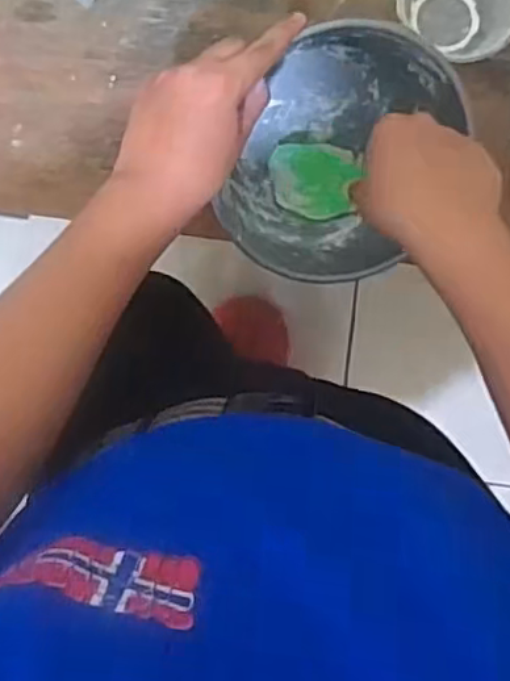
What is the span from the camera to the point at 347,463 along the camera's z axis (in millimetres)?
439

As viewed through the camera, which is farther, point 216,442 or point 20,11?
point 20,11

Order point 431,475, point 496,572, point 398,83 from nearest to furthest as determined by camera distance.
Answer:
1. point 496,572
2. point 431,475
3. point 398,83

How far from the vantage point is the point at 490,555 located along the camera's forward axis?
14.30 inches

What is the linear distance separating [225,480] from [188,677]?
164 mm

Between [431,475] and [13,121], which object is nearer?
[431,475]

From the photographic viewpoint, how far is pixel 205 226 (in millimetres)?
563

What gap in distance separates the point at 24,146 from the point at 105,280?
267 millimetres

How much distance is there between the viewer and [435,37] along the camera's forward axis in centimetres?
67.9

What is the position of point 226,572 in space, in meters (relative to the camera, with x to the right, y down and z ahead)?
(-0.012, 0.088, 0.329)

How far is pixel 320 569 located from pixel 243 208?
1.180 ft

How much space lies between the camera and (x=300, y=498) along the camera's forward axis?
39.7cm

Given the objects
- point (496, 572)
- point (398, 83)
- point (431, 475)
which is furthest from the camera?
point (398, 83)

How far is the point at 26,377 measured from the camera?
0.454m

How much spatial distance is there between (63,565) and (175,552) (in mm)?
53

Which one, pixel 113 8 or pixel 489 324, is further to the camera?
pixel 113 8

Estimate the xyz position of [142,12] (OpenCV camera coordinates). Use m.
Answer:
(-0.101, -0.295, 0.668)

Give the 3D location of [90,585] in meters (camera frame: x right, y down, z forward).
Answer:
(-0.059, 0.085, 0.296)

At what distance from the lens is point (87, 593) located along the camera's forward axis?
0.952ft

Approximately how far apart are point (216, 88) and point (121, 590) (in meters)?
0.302

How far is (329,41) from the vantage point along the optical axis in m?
0.616

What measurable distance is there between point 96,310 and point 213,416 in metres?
0.108

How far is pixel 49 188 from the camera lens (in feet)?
2.234
